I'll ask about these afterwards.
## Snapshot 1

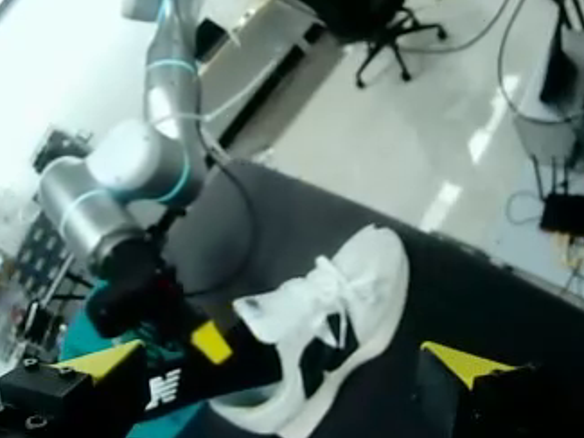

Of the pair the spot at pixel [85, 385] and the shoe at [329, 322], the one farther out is the shoe at [329, 322].
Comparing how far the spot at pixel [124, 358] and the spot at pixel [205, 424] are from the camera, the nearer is the spot at pixel [124, 358].
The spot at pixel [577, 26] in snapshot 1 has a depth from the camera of 126 centimetres.
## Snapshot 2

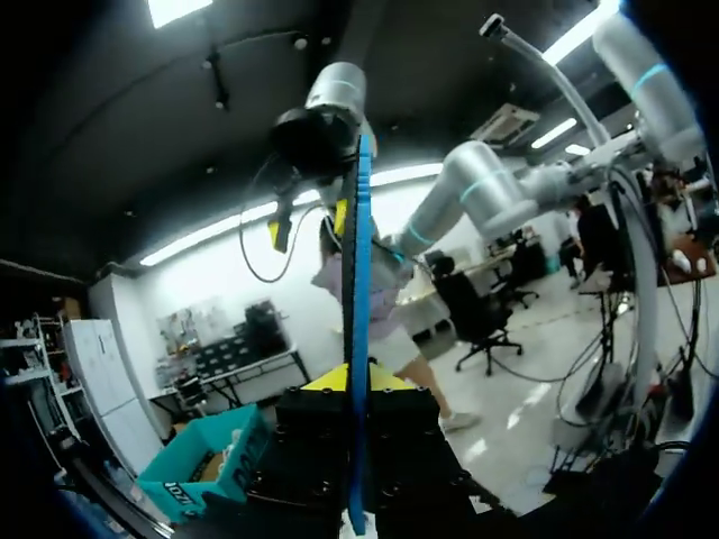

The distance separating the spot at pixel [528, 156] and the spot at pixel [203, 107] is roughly 592 centimetres.
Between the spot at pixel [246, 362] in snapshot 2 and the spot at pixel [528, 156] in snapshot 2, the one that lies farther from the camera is the spot at pixel [528, 156] in snapshot 2.
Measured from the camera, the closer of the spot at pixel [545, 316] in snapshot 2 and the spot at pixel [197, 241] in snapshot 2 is the spot at pixel [545, 316] in snapshot 2.
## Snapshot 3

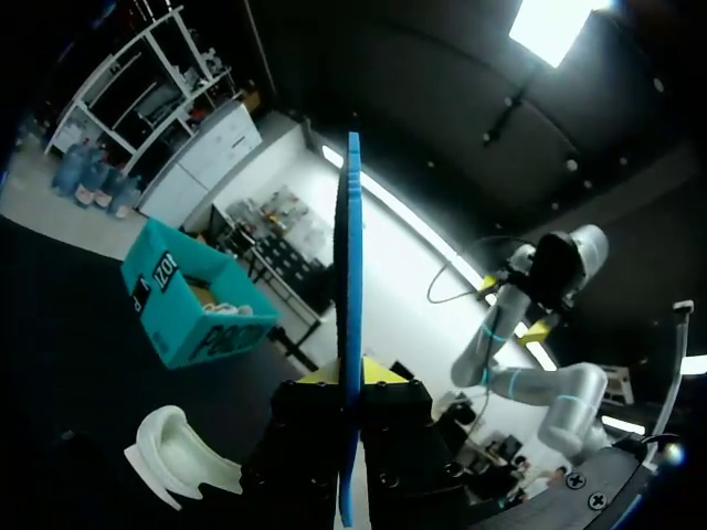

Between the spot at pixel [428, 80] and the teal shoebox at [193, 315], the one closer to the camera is the teal shoebox at [193, 315].
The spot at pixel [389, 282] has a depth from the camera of 320 centimetres.
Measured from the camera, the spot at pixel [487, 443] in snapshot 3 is 265 centimetres away.
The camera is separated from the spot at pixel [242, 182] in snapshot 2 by 273 centimetres.
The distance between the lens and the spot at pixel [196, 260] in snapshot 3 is 58 centimetres.
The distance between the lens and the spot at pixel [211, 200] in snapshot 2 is 262 centimetres.
